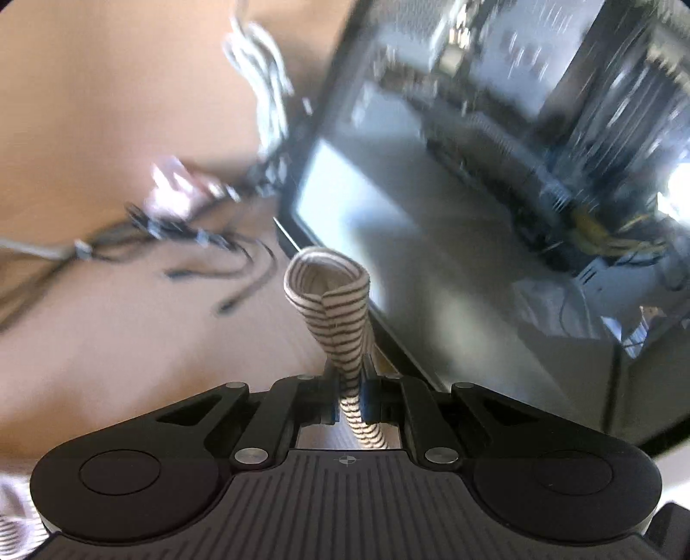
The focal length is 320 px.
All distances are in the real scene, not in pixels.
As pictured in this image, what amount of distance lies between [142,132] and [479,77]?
10.82 inches

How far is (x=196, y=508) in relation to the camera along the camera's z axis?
4.4cm

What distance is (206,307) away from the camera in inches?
10.13

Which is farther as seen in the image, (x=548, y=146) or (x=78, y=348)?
(x=78, y=348)

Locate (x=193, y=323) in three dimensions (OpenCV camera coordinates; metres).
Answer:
(-0.125, 0.032, 0.243)

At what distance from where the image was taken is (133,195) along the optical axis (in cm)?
26.2

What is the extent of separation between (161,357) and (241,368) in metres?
0.06

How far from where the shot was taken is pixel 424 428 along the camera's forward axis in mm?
70

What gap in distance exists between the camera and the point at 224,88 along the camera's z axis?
24.5 centimetres

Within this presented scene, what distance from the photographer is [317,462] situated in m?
0.06

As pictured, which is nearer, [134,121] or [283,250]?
[134,121]

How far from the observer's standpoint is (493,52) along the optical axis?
0.14 m

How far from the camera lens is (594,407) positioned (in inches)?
6.42

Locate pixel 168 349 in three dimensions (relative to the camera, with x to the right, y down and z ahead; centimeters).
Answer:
(-13.7, 5.1, 22.1)

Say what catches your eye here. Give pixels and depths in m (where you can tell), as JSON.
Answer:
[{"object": "crumpled pink tissue", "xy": [173, 189], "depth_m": 0.266}, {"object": "glass-sided computer case", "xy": [496, 216]}, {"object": "wooden table", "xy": [107, 322], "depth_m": 0.210}]

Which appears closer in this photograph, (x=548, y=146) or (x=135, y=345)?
(x=548, y=146)

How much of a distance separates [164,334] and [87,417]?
0.10 metres

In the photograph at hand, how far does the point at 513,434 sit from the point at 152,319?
259 mm
